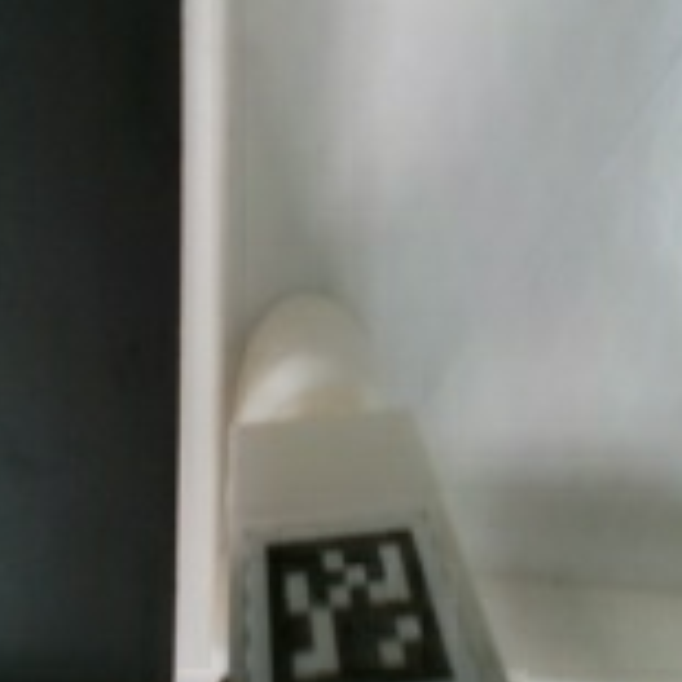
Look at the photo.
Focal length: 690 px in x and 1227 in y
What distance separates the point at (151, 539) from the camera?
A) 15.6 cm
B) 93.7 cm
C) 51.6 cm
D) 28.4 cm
A
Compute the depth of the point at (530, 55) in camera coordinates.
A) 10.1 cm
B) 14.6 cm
B
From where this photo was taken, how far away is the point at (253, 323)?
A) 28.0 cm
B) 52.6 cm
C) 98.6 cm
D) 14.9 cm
D
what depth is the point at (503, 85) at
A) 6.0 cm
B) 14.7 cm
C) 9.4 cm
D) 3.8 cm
B
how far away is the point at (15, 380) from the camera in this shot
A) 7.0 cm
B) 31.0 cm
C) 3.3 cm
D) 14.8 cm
D
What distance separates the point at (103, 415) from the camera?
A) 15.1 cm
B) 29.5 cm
A
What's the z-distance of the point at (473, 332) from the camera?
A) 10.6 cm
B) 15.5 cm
B
